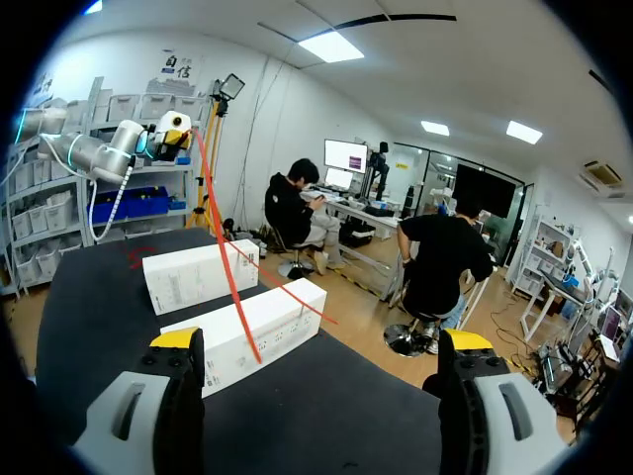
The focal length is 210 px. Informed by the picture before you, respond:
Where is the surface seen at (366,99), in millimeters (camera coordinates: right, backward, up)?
(865, -3306, 2776)

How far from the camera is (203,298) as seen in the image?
1.330 ft

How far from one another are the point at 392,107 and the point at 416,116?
0.553 meters

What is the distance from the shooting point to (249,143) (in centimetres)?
242.6

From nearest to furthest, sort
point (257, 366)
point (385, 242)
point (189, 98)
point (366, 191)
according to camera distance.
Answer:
1. point (257, 366)
2. point (189, 98)
3. point (366, 191)
4. point (385, 242)

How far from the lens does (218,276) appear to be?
420 mm

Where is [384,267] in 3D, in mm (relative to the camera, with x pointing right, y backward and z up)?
(744, -2407, -304)

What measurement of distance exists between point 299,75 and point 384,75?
1.295 m

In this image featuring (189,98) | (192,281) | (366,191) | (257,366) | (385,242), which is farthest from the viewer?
(385,242)

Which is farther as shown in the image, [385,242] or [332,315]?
[385,242]

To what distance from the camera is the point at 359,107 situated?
381.5cm

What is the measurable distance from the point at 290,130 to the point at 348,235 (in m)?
1.851

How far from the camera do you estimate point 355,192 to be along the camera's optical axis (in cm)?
322.4

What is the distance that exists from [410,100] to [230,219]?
337.0cm

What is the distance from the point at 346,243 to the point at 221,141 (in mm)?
2318

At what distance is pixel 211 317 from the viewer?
247 millimetres

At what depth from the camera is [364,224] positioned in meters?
3.427

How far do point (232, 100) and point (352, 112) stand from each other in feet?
8.687

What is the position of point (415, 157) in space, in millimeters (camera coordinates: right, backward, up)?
(2602, -5031, 2337)

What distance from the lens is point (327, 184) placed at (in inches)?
103.45

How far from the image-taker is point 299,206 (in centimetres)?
167.1

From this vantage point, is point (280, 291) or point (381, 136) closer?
point (280, 291)

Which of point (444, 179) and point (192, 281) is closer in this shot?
point (192, 281)
